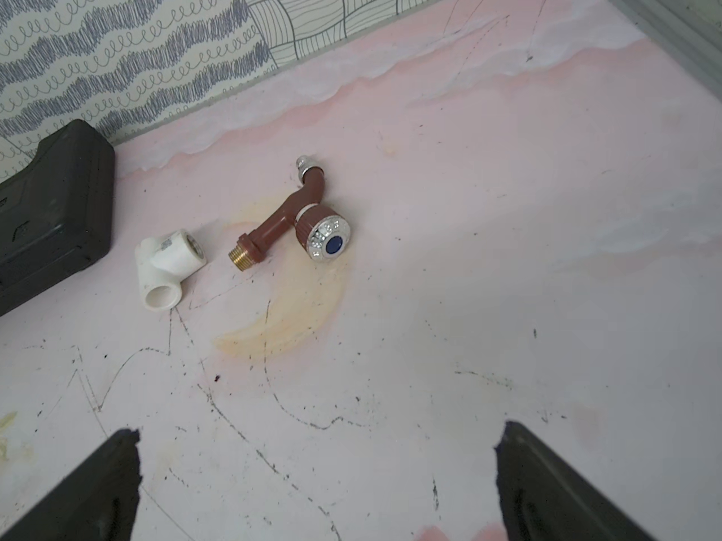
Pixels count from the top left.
Prompt: The brown tap near [320, 225]: how far in front of the fingers, along the direction the hand points? Report lengths in centimeters. Return JSON.
Response: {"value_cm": 19.1}

Prompt: from the fingertips, is the black tool case near [23, 232] under 25 cm away
Return JSON.
Response: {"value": false}

Prompt: Give me the side offset to the brown tap near [320, 225], measured from the fingertips. Report lengths in centimeters. Return JSON. Use signs: + is left.
Response: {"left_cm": -0.3}

